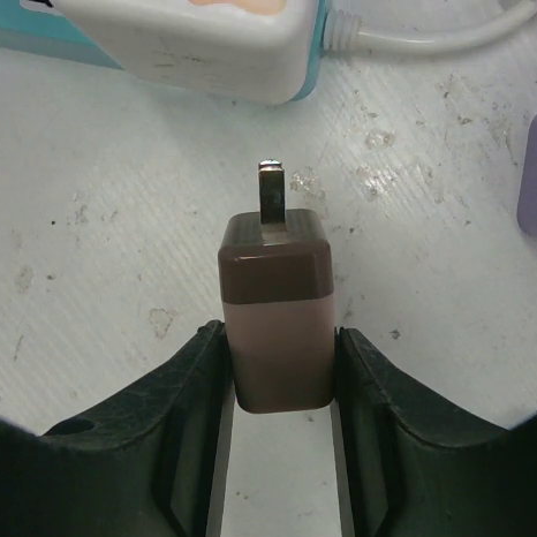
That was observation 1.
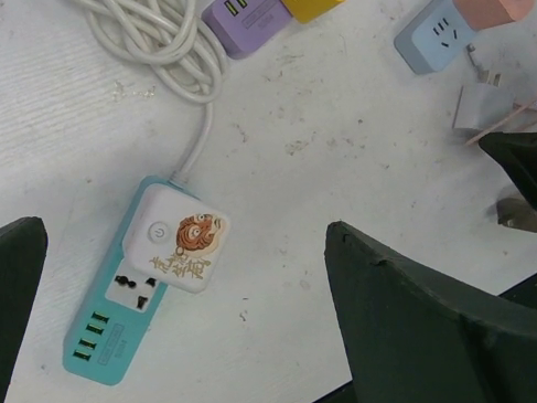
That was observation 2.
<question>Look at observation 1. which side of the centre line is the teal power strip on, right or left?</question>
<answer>left</answer>
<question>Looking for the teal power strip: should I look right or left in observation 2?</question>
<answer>left</answer>
